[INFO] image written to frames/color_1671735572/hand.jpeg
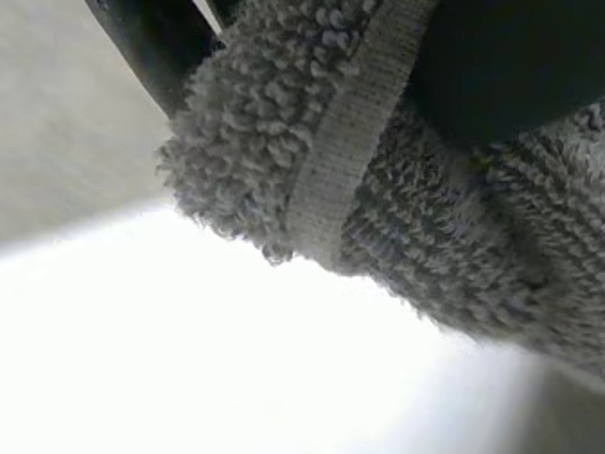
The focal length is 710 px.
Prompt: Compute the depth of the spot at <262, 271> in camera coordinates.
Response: 53.0 centimeters

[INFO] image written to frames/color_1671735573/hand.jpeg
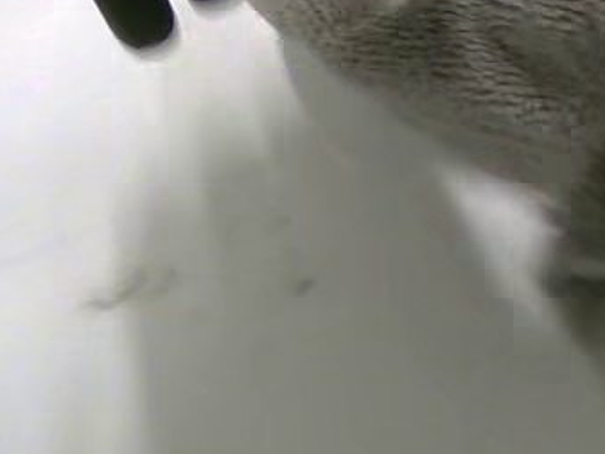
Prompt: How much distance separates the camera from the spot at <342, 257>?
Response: 19.2 centimeters

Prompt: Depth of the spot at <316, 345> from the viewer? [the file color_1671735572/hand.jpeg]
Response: 41.6 centimeters

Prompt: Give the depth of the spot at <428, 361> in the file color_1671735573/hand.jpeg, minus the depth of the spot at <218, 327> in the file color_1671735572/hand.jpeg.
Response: -30.4 centimeters

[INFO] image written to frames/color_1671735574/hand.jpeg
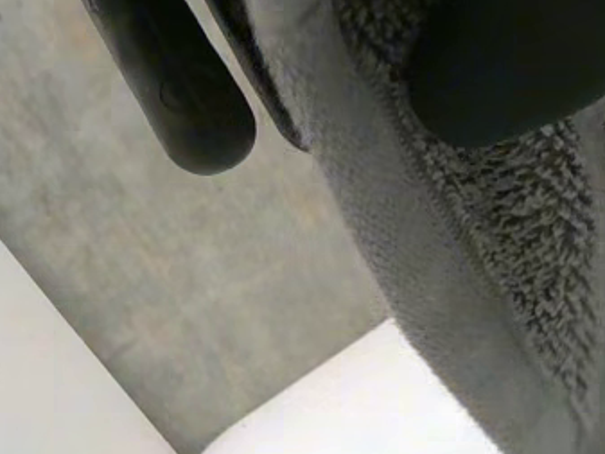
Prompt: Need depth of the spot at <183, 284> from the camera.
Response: 75.4 centimeters

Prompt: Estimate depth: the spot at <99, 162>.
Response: 71.5 centimeters

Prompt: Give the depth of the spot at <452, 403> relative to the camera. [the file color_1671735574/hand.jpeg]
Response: 57.5 centimeters

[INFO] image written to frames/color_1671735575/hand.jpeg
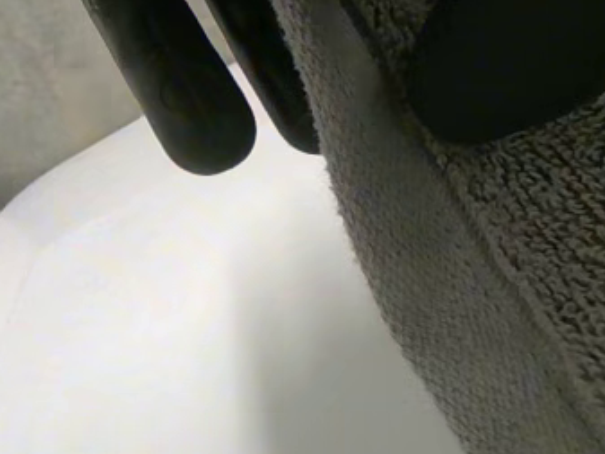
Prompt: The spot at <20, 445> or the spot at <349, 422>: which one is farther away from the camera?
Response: the spot at <20, 445>

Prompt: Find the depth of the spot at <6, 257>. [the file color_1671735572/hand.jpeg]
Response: 72.1 centimeters

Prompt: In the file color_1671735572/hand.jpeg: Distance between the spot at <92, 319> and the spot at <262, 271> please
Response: 12.5 centimeters

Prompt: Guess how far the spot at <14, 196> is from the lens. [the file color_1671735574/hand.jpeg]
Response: 71.9 centimeters

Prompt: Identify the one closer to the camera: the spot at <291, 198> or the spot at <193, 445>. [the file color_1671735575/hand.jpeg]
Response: the spot at <193, 445>

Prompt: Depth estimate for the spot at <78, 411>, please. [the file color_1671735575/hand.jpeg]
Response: 27.5 centimeters

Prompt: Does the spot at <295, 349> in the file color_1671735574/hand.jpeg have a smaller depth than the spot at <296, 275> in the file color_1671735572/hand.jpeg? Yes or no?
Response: no

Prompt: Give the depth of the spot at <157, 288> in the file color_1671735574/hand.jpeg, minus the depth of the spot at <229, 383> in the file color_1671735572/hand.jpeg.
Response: 34.5 centimeters

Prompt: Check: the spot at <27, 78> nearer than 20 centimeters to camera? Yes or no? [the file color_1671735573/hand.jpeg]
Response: no

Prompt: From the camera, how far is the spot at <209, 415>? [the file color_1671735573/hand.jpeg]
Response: 17.6 centimeters

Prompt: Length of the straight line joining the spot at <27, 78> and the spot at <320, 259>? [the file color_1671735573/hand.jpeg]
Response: 17.8 centimeters

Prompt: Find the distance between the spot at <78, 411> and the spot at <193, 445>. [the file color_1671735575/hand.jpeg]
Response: 7.0 centimeters

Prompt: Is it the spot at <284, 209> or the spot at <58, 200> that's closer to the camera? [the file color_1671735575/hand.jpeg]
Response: the spot at <284, 209>

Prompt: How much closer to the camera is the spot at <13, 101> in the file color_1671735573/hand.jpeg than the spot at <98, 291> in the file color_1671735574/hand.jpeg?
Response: 45.3 centimeters

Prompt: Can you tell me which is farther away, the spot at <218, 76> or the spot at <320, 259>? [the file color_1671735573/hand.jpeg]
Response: the spot at <218, 76>

